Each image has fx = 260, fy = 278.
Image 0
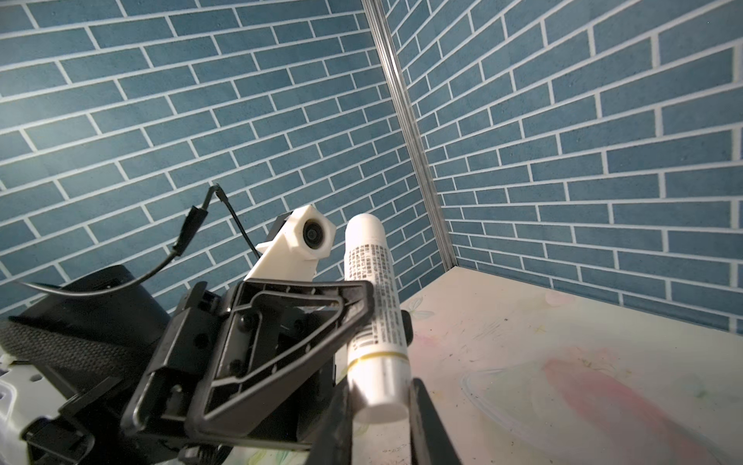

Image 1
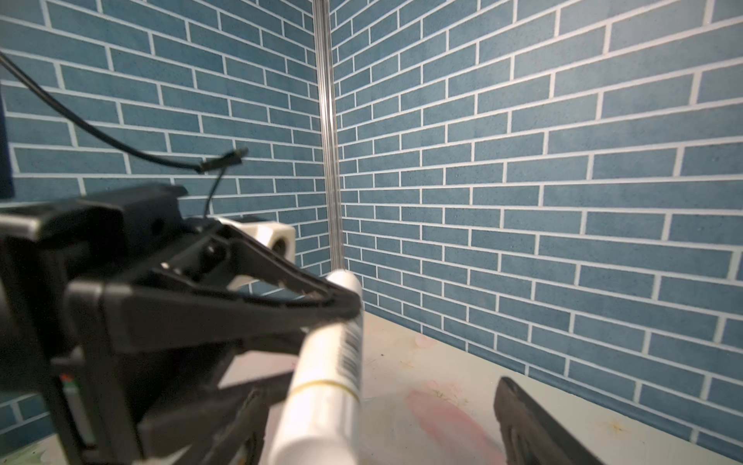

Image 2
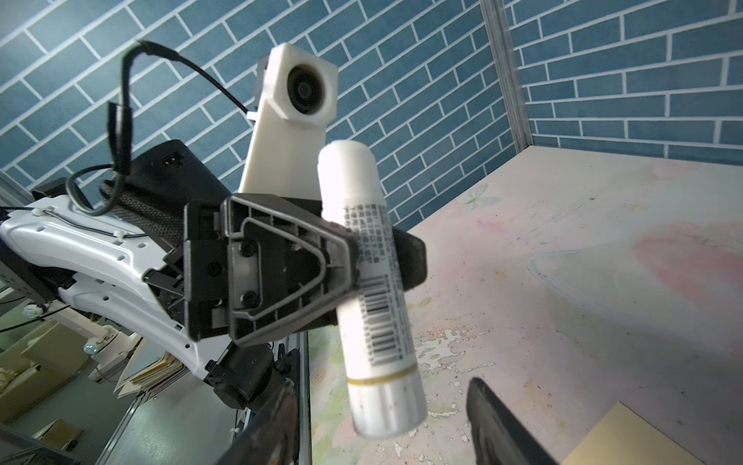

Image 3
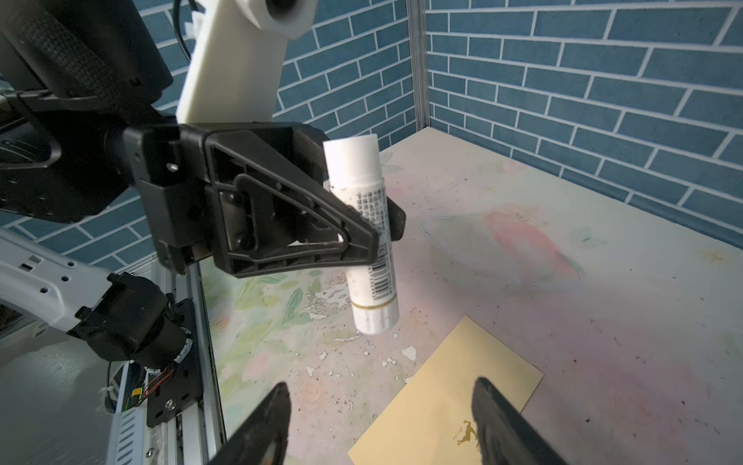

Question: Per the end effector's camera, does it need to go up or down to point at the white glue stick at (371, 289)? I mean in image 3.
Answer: up

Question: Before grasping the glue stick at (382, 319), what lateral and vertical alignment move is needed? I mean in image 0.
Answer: 0.3 centimeters to the right, 1.3 centimeters up

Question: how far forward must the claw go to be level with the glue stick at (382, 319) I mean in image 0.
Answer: roughly 2.1 centimeters

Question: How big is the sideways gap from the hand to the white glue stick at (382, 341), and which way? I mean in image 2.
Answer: 0.2 centimeters to the right

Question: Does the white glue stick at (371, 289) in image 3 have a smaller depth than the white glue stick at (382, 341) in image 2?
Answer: no

